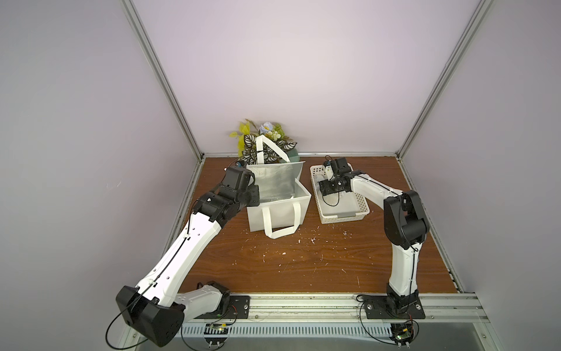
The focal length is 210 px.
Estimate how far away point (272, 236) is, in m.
0.746
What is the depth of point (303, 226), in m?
0.956
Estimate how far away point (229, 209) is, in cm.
50.2
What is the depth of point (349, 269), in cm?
83.4
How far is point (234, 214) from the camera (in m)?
0.535
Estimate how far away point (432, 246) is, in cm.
89.5
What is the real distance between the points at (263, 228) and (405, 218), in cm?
43.8
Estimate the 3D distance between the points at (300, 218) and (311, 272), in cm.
23.3
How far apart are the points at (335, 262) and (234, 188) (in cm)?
55.6
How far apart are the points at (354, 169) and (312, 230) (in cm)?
36.9
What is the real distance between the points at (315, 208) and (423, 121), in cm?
68.9
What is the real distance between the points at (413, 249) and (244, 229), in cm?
64.8
